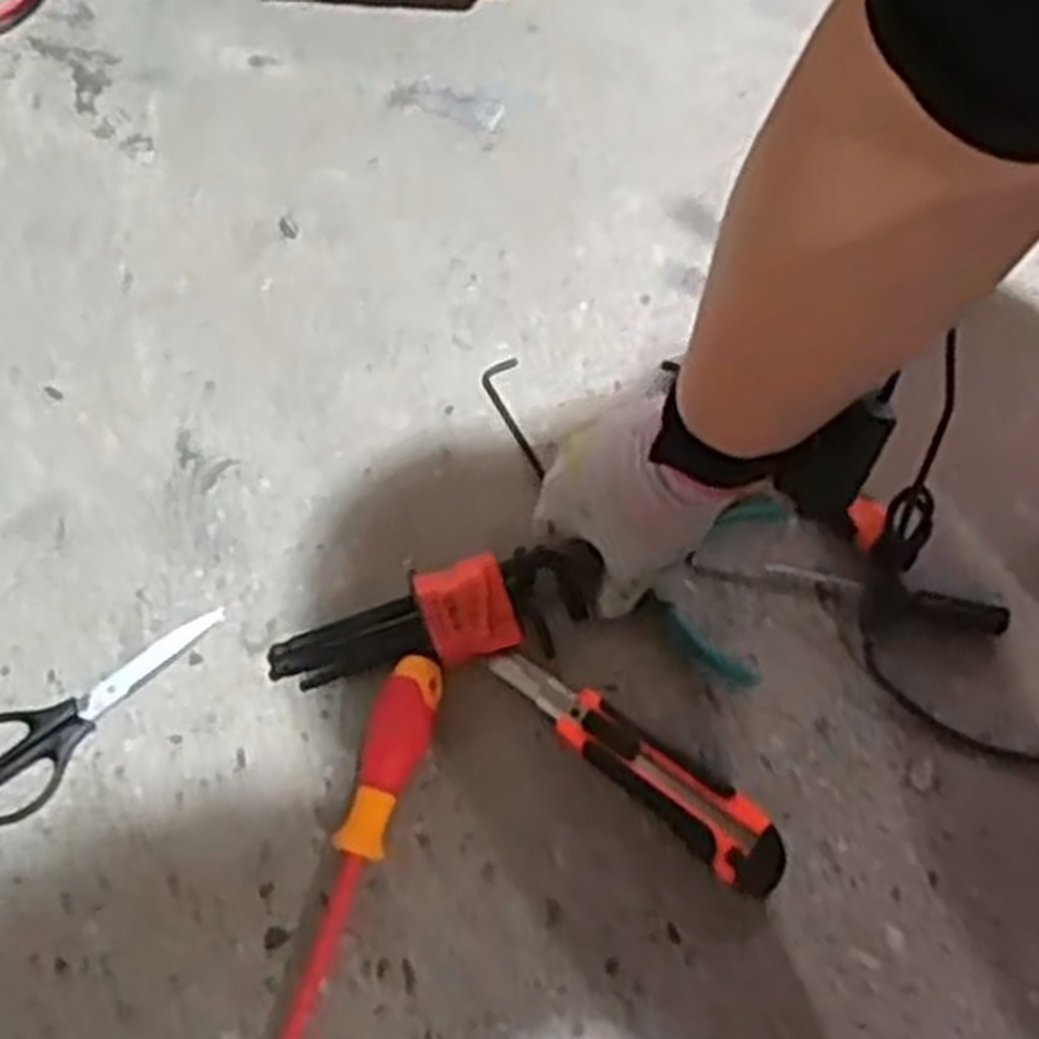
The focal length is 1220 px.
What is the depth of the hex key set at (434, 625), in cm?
68.9
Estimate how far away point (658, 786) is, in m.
0.66
